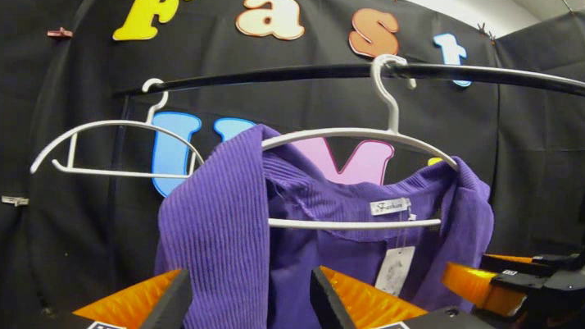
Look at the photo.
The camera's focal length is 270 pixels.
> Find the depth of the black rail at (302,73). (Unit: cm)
28.3
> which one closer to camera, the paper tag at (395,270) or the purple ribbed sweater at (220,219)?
purple ribbed sweater
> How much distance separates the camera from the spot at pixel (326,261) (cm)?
24.8
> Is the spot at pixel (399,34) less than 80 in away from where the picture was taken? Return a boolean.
True
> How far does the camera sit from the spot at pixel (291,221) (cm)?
22.2
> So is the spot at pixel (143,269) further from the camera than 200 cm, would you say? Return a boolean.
False
